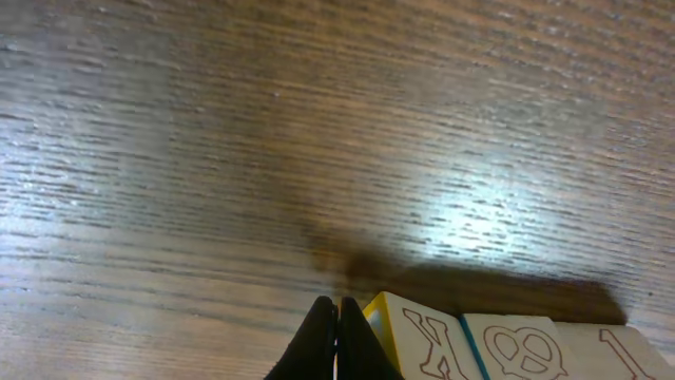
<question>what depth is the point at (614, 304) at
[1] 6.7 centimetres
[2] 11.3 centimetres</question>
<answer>[2]</answer>
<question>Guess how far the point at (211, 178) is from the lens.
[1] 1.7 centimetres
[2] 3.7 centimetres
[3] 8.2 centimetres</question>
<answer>[3]</answer>
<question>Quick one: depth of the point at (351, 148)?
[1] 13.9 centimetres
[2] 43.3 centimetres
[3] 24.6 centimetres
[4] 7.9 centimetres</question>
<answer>[4]</answer>
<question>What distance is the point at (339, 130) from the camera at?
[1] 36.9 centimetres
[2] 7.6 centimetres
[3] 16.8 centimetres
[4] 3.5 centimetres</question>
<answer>[2]</answer>
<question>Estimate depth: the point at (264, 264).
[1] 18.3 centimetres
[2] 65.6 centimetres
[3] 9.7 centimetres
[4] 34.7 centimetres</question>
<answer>[3]</answer>
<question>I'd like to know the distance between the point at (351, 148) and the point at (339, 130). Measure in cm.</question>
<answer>0.5 centimetres</answer>
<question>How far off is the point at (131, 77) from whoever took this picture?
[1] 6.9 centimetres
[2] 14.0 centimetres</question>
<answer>[1]</answer>
